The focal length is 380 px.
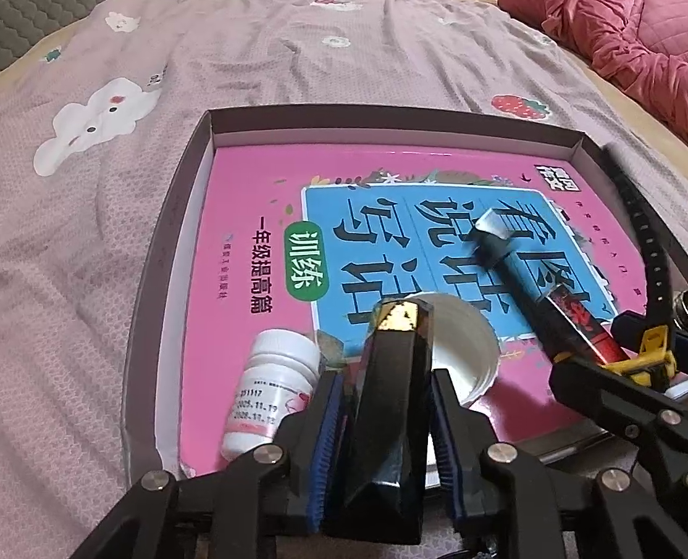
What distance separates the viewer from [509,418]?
0.138 m

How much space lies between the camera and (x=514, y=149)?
0.270 meters

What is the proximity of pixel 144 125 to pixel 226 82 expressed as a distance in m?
0.103

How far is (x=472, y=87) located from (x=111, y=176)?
36.4 centimetres

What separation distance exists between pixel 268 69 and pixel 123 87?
154mm

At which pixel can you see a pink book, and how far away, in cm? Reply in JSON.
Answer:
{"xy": [244, 321], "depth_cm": 16.0}

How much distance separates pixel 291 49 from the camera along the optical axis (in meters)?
0.374

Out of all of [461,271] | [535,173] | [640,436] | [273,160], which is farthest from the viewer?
[535,173]

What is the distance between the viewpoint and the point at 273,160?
23.5 centimetres

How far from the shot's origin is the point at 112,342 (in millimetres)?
149

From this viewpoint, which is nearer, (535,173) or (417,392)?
(417,392)

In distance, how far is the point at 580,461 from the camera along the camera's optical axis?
0.132 meters

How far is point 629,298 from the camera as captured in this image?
7.26 inches

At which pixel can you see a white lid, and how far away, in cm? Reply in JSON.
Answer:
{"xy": [464, 346], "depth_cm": 14.6}

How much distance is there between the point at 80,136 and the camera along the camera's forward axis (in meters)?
0.248

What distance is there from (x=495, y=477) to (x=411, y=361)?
0.047 meters

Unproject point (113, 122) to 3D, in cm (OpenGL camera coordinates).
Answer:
(-20.4, 13.4, -26.4)

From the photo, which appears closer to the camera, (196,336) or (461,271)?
(196,336)

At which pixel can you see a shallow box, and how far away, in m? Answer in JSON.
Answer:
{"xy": [169, 247], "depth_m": 0.160}

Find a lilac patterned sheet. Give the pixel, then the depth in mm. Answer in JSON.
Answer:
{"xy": [83, 222], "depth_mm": 193}

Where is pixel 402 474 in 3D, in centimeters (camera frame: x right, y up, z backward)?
(1.4, -4.9, -8.6)

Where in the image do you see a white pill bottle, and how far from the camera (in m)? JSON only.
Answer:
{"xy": [268, 396], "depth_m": 0.114}
